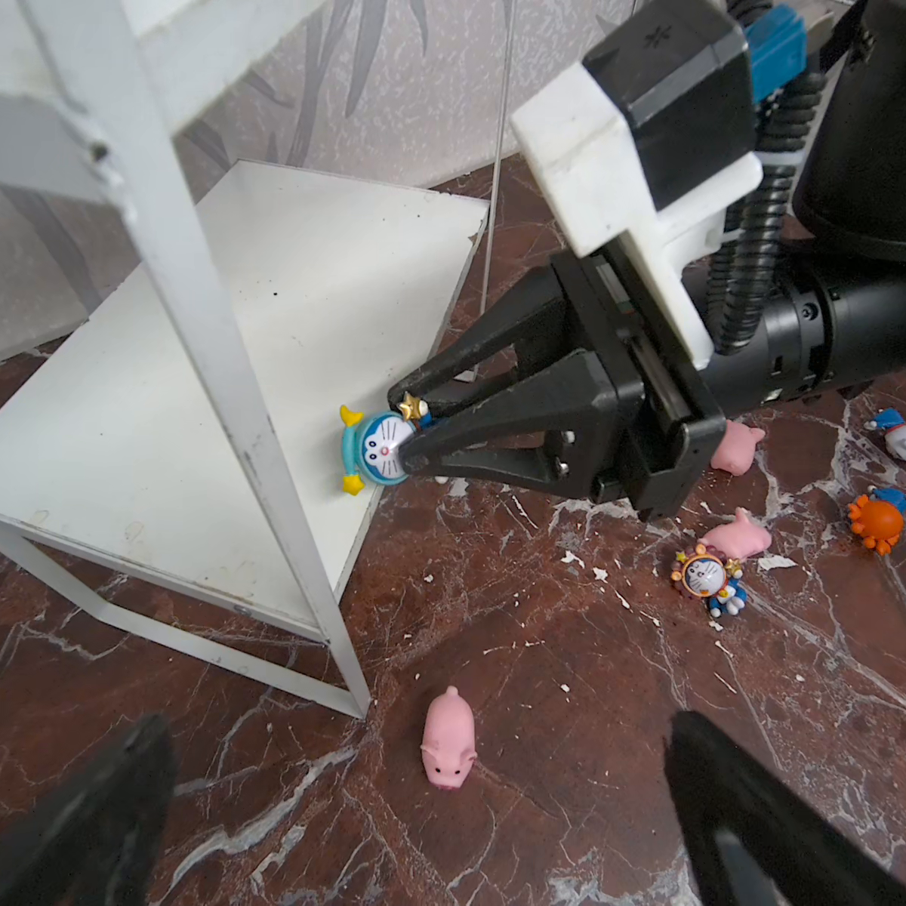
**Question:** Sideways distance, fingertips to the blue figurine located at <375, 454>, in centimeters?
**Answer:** 1.6 cm to the left

